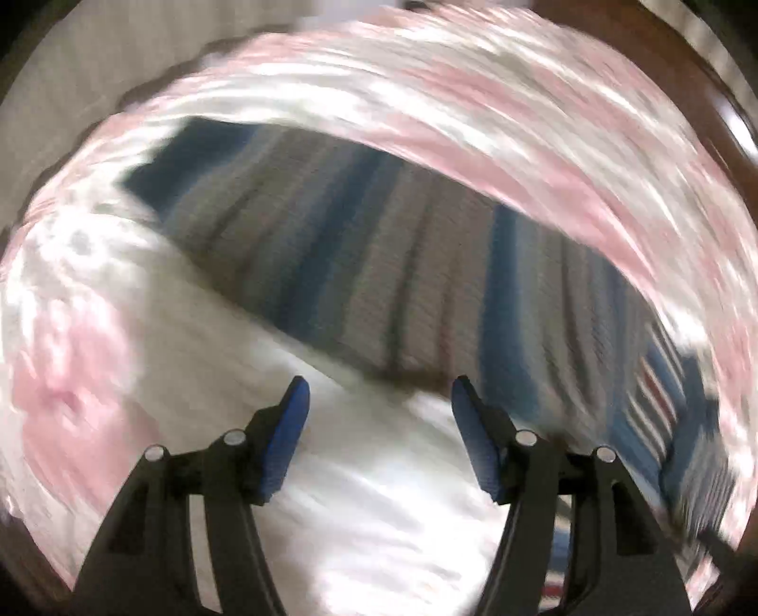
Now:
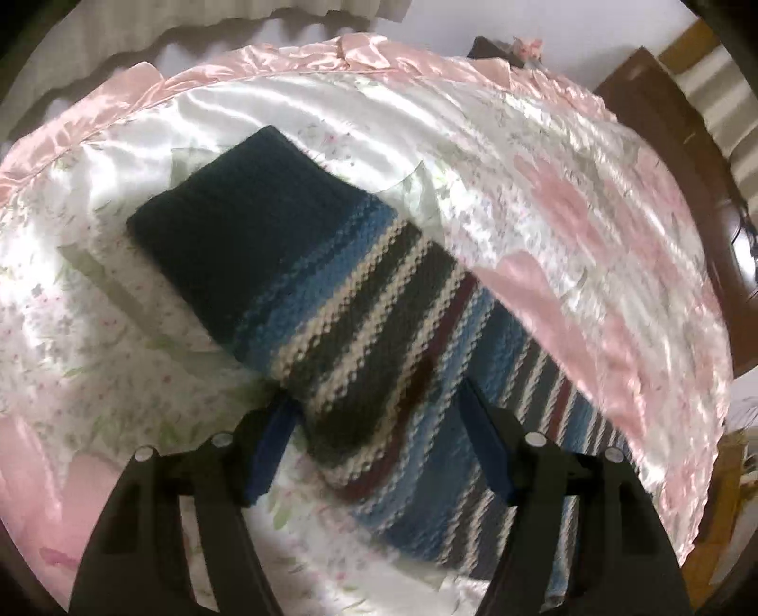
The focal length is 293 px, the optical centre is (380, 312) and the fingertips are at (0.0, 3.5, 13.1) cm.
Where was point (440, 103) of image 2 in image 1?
[324, 56]
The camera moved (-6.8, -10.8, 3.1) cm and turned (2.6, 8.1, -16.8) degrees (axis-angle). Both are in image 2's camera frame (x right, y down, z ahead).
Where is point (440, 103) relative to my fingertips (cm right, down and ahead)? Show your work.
Same point in image 1: (324, 56)
Lens distortion: noticeable, but triangulation still works here
Corrected for the turn = (324, 56) rotated by (-2.6, -8.1, 16.8) degrees = (358, 63)
Disparity in x = 358 − 440 = -82 px
Pixels from centre = 358 − 380 = -22 px
Depth = (focal length × move right − pixels from centre × move ahead) ÷ disparity = (293 × (-6.8) − (-22) × 3.1) ÷ (-82) = (-1992.4 − (-68.2)) ÷ (-82) = -1924.2 ÷ (-82) = 23.5 cm
Right of the camera ≈ 6.1 cm
Down from the camera ≈ -21.2 cm
From the fingertips = (right, down, depth) − fingertips = (6.1, -21.2, 23.5) − (0.0, 3.5, 13.1) = (6.1, -24.7, 10.4) cm
If I closed now, would that point be between the fingertips? no
